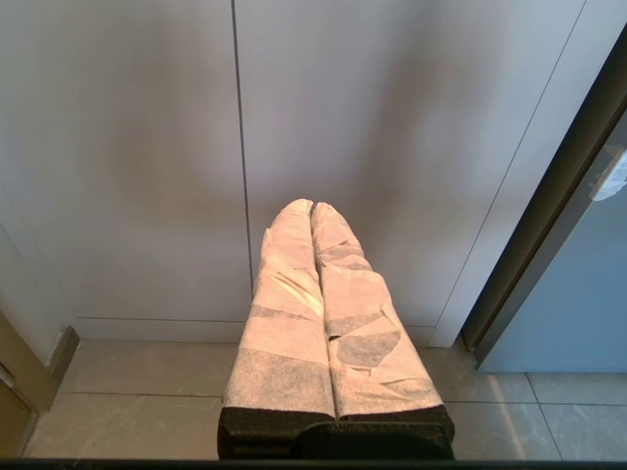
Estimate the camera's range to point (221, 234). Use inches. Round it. The distance from the camera to point (221, 234) is 34 inches.
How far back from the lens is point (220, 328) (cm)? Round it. Relative to the camera, point (220, 328) sits at a depth of 110 centimeters.
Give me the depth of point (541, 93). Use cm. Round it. Seen from the camera, point (541, 93) lies at a depth of 69 centimeters.
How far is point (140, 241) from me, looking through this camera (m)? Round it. The distance from the camera to point (140, 241) is 0.86 meters.
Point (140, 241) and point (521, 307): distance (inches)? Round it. The 3D distance between point (140, 241) and point (521, 307) comes to 31 inches.
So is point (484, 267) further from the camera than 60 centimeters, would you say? Yes.
